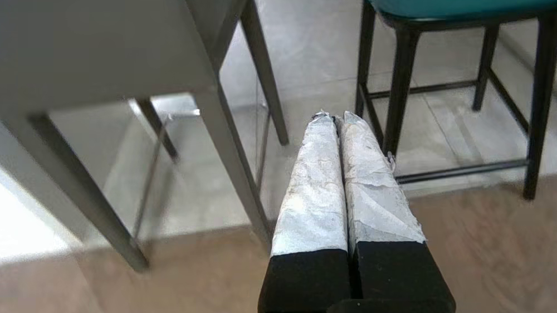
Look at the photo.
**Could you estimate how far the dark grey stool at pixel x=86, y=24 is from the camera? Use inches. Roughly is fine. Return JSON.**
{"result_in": 19}

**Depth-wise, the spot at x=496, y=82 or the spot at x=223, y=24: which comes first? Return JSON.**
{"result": "spot at x=223, y=24"}

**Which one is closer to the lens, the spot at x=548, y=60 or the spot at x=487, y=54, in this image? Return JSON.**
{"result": "spot at x=548, y=60"}

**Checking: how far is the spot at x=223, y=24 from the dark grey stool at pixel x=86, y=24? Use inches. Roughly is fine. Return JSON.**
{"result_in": 9}

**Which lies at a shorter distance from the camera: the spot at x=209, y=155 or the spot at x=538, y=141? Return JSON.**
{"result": "spot at x=538, y=141"}

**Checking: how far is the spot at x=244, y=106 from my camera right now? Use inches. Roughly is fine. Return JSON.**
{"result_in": 56}

